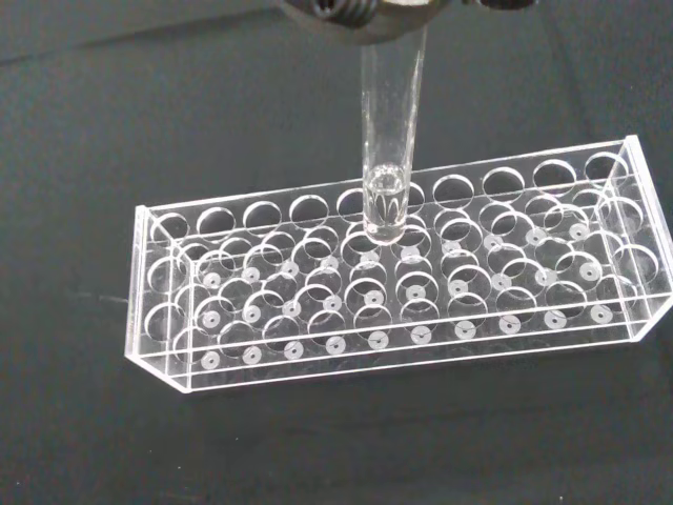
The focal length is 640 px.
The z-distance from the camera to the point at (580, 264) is 13.7 in.
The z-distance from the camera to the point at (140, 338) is 12.0 in.
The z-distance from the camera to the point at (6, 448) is 14.5 in.
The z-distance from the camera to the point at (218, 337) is 14.3 in.
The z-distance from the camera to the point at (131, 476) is 13.8 in.
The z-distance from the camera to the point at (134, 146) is 17.5 in.
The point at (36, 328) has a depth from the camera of 15.6 in.
